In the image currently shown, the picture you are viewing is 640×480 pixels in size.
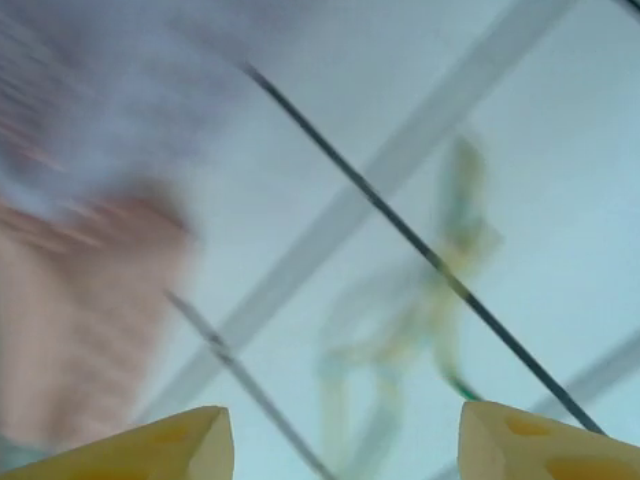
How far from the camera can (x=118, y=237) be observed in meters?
0.195

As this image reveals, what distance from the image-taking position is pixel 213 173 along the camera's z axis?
0.747 feet

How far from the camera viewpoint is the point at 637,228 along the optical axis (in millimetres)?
165

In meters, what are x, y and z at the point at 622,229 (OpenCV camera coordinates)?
(0.095, -0.003, 0.167)

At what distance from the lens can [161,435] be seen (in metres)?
0.079

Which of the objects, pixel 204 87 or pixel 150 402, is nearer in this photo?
pixel 204 87

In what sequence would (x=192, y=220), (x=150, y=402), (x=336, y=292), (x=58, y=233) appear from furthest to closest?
(x=150, y=402) → (x=192, y=220) → (x=336, y=292) → (x=58, y=233)

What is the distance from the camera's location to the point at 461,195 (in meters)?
0.186

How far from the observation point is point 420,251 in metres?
0.195

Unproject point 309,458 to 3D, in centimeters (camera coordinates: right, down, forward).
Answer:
(-0.5, 9.3, 23.1)

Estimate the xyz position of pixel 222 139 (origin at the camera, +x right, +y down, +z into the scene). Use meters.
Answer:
(-0.040, -0.041, 0.223)

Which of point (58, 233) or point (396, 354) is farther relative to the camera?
point (396, 354)

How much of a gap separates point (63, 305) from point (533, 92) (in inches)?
6.37

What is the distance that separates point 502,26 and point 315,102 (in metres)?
0.070

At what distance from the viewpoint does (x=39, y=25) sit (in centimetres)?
24.6

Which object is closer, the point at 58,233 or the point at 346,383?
the point at 58,233

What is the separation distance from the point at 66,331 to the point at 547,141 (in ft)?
0.543

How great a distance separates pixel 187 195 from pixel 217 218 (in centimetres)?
1.8

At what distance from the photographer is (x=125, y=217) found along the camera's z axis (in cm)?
20.0

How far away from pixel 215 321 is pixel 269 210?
0.058m

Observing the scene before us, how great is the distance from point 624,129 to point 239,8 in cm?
14.1

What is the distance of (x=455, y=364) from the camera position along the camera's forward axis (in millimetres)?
197

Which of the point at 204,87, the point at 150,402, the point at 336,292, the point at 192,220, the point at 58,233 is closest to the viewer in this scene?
the point at 58,233
